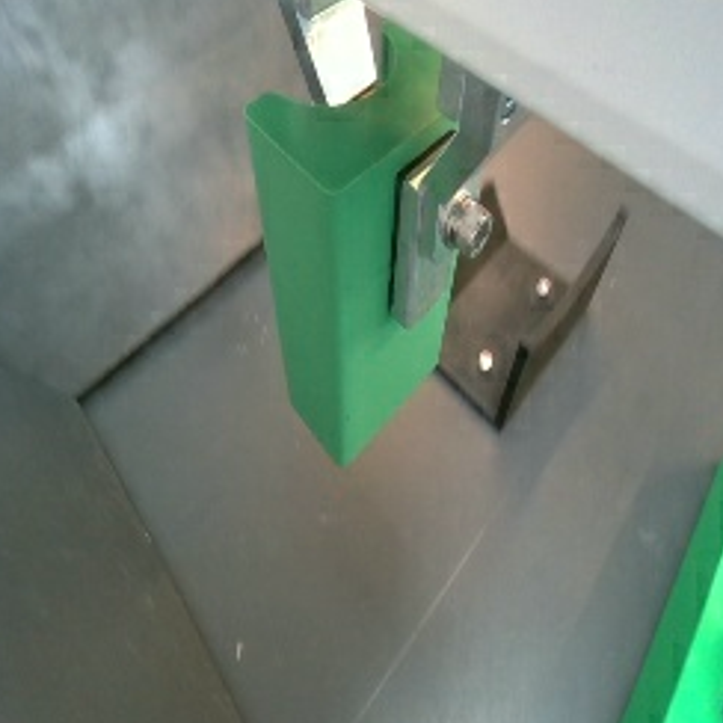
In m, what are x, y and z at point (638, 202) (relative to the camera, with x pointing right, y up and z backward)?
(0.253, 0.109, -0.424)

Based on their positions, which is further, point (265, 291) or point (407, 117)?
point (265, 291)

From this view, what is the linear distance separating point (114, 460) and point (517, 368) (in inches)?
10.72

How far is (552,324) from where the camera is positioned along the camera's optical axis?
11.41 inches

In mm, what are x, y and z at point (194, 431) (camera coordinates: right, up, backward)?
(-119, -37, -327)

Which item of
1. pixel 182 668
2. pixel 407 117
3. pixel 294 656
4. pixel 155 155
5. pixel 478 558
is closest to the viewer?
pixel 407 117

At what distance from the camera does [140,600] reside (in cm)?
25.3

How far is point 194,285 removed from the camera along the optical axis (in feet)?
1.212

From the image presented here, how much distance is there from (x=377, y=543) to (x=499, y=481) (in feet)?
0.285

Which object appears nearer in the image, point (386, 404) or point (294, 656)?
point (386, 404)

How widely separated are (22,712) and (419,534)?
207 mm

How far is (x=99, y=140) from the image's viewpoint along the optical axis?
33.5 cm

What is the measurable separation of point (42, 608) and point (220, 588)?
0.093 meters

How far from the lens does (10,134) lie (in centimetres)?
31.0

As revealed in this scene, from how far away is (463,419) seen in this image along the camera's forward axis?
0.329 m

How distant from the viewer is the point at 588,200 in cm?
42.6

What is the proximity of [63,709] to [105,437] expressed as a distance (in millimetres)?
159

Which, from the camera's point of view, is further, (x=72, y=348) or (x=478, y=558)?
(x=72, y=348)

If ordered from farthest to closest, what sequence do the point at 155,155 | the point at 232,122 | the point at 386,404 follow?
the point at 232,122 > the point at 155,155 > the point at 386,404

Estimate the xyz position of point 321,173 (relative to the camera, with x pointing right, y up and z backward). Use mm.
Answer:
(-10, 35, -116)

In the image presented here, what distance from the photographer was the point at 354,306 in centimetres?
14.1

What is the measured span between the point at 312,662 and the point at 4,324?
10.42 inches

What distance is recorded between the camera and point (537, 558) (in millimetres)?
286
